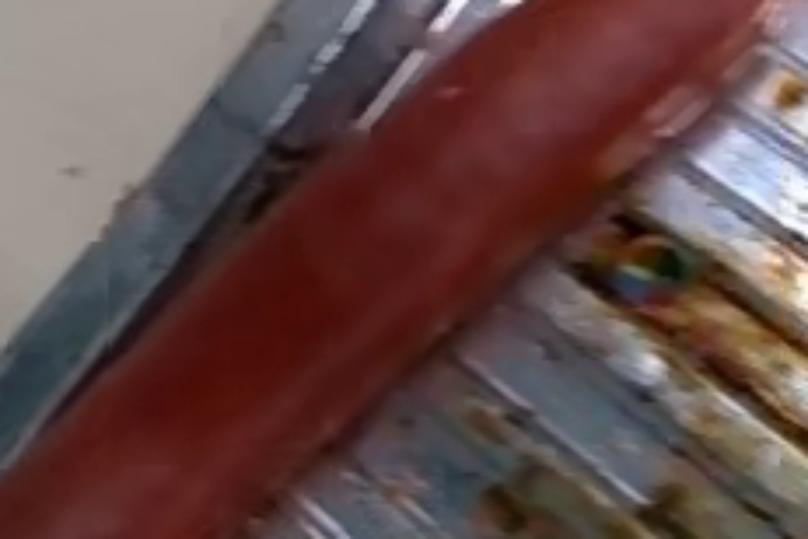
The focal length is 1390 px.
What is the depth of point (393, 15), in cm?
14.3
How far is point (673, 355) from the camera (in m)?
0.123
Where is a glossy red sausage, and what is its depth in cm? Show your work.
Location: (369, 285)
Edges: (253, 226), (400, 385)
Size in the image = sqrt((400 - 253)**2 + (385 - 226)**2) = 217 px
Real size ~ 2.0 cm
Distance from the camera = focal length * real size / size in the image = 1390 * 2.0 / 217 = 12.8 cm
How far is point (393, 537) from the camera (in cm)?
12.7
